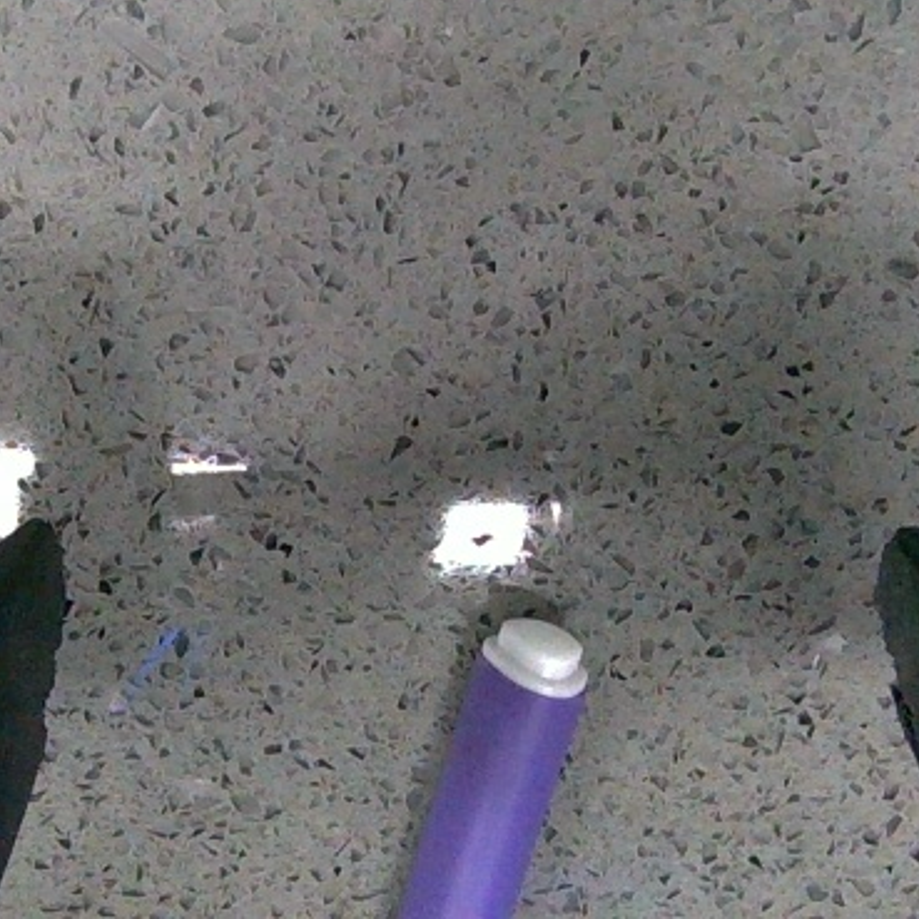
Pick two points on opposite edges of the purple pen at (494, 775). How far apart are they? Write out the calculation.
Actual size ≈ 1.4 cm
Edges: (447, 761), (552, 794)
Size in the image = √((552 − 447)² + (794 − 761)²) = 110 px
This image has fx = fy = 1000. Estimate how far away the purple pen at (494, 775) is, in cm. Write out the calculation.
Depth = focal length × actual size ÷ size in the image = 1000 × 1.4 ÷ 110 = 12.7 cm
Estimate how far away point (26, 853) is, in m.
0.14
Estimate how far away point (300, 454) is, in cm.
13.5
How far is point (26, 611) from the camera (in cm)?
9.0
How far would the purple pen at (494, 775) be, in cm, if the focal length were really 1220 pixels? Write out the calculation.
Depth = focal length × actual size ÷ size in the image = 1220 × 1.4 ÷ 110 = 15.5 cm
